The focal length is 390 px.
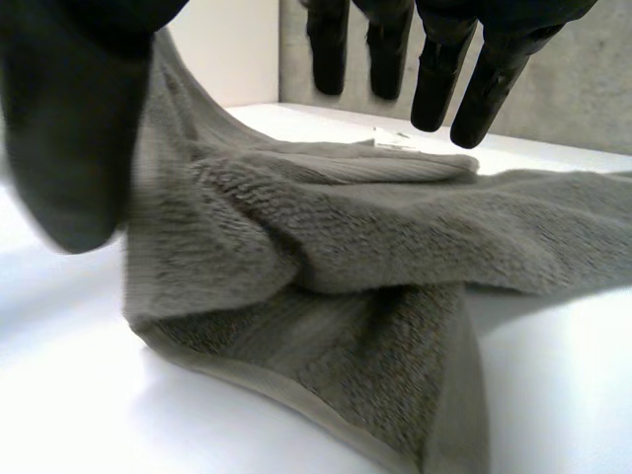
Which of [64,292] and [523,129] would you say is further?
[523,129]

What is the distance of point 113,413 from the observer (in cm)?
15.1

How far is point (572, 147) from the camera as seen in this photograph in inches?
24.81

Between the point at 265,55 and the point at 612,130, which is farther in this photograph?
the point at 265,55

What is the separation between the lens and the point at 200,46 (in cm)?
80.6

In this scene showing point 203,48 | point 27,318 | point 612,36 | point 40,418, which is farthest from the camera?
point 203,48

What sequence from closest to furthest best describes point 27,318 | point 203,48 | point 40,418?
point 40,418, point 27,318, point 203,48

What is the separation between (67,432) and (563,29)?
768mm

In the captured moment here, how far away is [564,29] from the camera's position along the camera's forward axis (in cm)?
59.7

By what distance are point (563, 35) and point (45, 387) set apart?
0.76 m

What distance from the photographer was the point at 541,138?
66.0 cm

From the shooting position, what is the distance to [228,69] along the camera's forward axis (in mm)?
870

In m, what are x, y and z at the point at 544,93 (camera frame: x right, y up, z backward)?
(0.384, 0.233, -0.639)

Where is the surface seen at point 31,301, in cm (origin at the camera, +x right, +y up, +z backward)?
(-14.7, -3.6, -20.1)

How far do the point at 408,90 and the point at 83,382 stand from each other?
777 mm

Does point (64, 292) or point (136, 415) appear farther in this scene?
point (64, 292)

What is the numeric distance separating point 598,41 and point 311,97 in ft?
1.89

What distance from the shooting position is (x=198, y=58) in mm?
811

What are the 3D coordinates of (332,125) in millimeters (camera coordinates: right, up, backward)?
(35, 191, -691)

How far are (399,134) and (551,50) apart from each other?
270mm

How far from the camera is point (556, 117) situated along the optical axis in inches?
25.12

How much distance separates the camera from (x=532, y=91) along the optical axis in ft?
2.13

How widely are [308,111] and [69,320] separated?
750 millimetres
